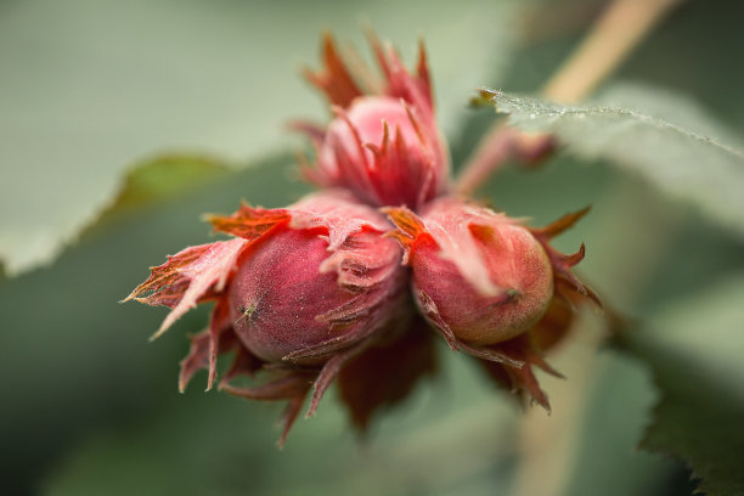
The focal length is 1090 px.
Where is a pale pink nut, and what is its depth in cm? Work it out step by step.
Position in the image: (379, 133)
Opposite edges: (330, 38), (415, 209)
Apparent size = √((415 - 330)² + (209 - 38)²) = 191 px
Physical size ≈ 2.3 cm
Depth = focal length · physical size / apparent size = 1090 · 2.3 / 191 = 13.1 cm
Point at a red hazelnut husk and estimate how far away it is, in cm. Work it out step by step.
Position in the image: (296, 302)
Opposite edges: (140, 285), (415, 319)
Apparent size = √((415 - 140)² + (319 - 285)²) = 277 px
Physical size ≈ 2.9 cm
Depth = focal length · physical size / apparent size = 1090 · 2.9 / 277 = 11.4 cm
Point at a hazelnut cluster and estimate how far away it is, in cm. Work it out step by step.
Position in the image: (372, 266)
Opposite edges: (131, 296), (584, 212)
Apparent size = √((584 - 131)² + (296 - 212)²) = 461 px
Physical size ≈ 4.9 cm
Depth = focal length · physical size / apparent size = 1090 · 4.9 / 461 = 11.6 cm
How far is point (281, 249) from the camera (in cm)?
11.2
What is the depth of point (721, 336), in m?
0.166
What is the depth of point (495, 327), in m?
0.111
